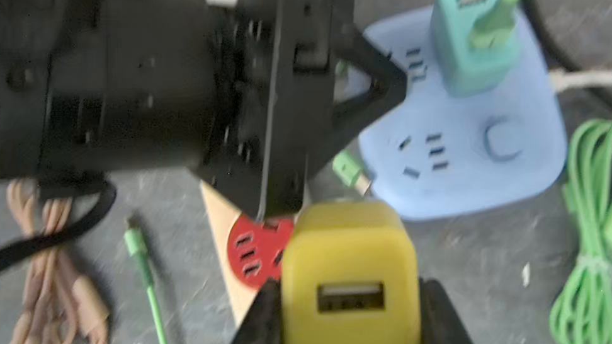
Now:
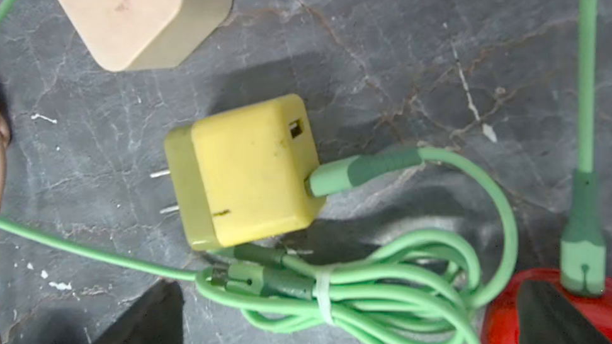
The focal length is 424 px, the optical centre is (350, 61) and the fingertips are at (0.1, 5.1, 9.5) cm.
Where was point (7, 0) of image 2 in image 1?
[137, 236]
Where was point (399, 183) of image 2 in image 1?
out of view
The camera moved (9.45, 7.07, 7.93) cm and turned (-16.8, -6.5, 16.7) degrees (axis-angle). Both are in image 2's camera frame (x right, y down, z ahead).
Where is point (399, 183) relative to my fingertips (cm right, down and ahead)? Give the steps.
In image 1: out of view, so can't triangulate
Depth: about 15.0 cm
Right of the camera: about 1.7 cm
Down from the camera: about 4.0 cm
Offset = (right, down, depth) - fingertips = (1.7, 4.0, 15.0) - (0.1, 5.1, 9.5) = (1.6, -1.1, 5.5) cm
If I closed now, would that point be between the fingertips? no
